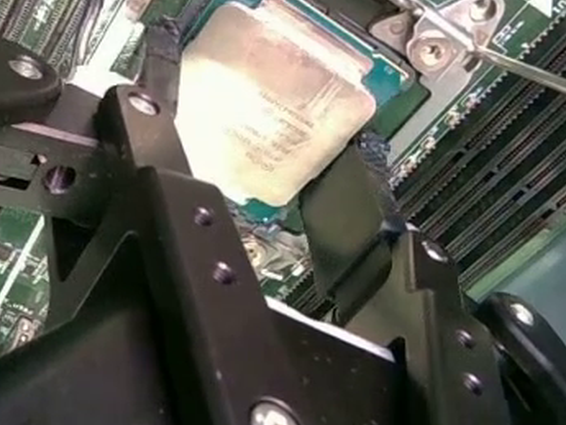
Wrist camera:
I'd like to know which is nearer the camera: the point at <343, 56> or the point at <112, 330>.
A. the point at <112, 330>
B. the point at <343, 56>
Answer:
A. the point at <112, 330>
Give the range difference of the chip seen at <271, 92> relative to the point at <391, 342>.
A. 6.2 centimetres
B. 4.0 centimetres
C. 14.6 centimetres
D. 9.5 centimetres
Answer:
B. 4.0 centimetres
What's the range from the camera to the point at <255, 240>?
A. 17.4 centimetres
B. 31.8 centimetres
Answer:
A. 17.4 centimetres
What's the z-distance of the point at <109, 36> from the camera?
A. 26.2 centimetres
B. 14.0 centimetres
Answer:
B. 14.0 centimetres
